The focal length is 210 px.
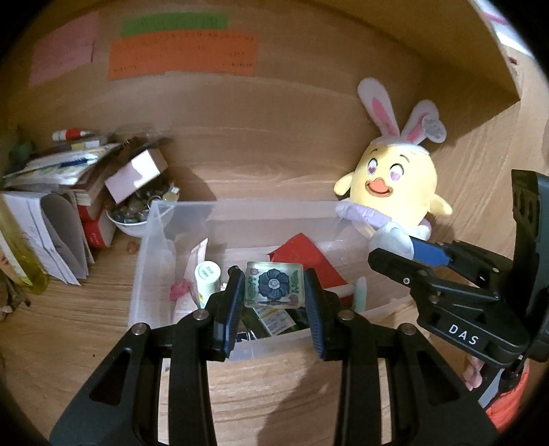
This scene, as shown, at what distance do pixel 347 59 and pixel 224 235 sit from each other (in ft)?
1.049

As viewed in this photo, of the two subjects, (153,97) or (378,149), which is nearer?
(153,97)

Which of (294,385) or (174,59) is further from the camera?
(174,59)

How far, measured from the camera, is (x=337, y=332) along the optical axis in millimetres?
73

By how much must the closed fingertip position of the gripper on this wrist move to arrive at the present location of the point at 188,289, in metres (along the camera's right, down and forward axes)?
(-0.086, 0.033, 0.062)

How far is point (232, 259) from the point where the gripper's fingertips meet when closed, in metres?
0.147

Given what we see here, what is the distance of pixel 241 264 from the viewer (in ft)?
0.860

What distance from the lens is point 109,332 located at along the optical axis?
0.487 feet

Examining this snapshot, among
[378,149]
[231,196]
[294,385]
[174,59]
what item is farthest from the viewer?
[231,196]

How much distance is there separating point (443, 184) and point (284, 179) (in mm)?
292

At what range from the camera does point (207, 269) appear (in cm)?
11.8

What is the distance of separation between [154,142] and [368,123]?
0.351m

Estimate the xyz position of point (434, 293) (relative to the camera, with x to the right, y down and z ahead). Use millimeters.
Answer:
(95, 43, 94)

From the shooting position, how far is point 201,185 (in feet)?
1.053

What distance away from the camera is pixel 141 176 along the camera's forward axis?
209 mm

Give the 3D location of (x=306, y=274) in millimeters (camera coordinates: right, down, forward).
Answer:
(17, 29, 112)

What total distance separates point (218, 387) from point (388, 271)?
0.177 meters

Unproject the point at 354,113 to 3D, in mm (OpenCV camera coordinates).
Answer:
(137, -185, 307)

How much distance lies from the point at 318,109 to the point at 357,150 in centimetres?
11.6

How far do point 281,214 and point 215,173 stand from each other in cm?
13.2

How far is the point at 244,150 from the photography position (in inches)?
12.06

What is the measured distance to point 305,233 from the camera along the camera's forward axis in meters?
0.299

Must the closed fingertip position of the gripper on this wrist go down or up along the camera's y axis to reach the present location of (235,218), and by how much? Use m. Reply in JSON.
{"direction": "up", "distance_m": 0.039}

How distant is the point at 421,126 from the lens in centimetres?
26.6

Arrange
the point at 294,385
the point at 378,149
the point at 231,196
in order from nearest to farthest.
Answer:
the point at 294,385 < the point at 378,149 < the point at 231,196

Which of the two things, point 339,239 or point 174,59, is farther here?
point 339,239

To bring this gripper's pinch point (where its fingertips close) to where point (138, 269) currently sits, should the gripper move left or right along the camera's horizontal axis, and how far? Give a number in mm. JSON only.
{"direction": "left", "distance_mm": 108}
